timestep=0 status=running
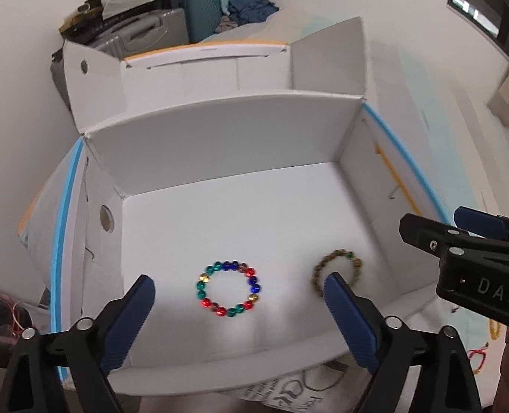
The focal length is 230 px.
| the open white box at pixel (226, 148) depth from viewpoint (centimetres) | 26.7 |
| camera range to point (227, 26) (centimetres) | 75.0 |
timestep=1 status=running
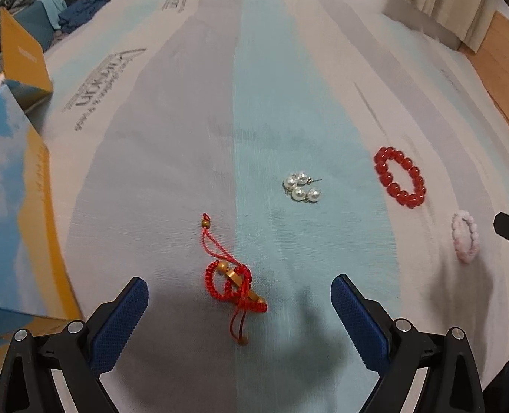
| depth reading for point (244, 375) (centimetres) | 12.6 |
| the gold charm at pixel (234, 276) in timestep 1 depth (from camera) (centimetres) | 14.4 |
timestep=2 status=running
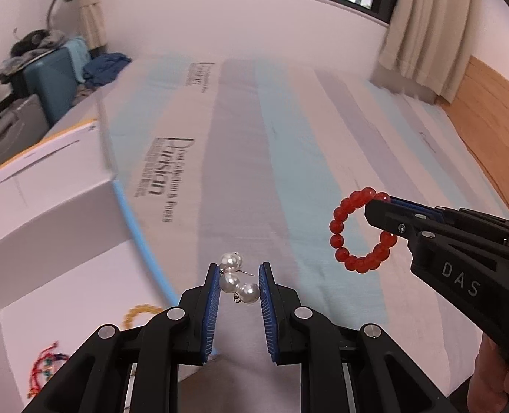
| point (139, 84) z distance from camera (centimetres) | 72.8 |
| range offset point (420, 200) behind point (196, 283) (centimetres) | 21.8 |
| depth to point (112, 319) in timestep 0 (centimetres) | 6.4 |
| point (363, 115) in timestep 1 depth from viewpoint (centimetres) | 26.9 |
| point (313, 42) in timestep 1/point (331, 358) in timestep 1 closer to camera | point (331, 358) in timestep 1 |
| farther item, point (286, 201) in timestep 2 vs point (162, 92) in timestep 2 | point (162, 92) in timestep 2 |
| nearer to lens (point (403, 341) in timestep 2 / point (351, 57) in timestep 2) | point (403, 341) in timestep 2 |
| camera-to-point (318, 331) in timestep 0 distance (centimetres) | 21.3 |
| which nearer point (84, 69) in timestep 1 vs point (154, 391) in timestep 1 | point (154, 391) in timestep 1 |
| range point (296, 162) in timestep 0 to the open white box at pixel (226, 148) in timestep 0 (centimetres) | 10.8 |
